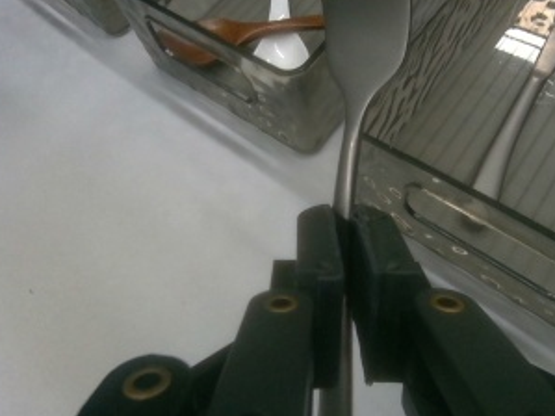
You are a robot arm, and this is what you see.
Guess how far the fork seen at (362, 43) is from the lens. [centimeters] Leave out the unit.
10.2
What depth does the camera see the point at (425, 405) at? [centimeters] Leave out the unit.
6.3
What's the straight distance from the point at (377, 127) over to the fork seen at (362, 43)? [centimeters] Leave out the unit.
11.0
What's the range from the camera to the point at (398, 43)? [centimeters] Leave out the unit.
10.2
What's the range from the camera to the point at (49, 138)? [centimeters] Leave out the unit.
29.8
Depth-wise, the point at (51, 47) or the point at (377, 127): which comes first?
point at (377, 127)
What's the distance to the point at (490, 60) from the camera position? [centimeters] Leave out the unit.
25.9
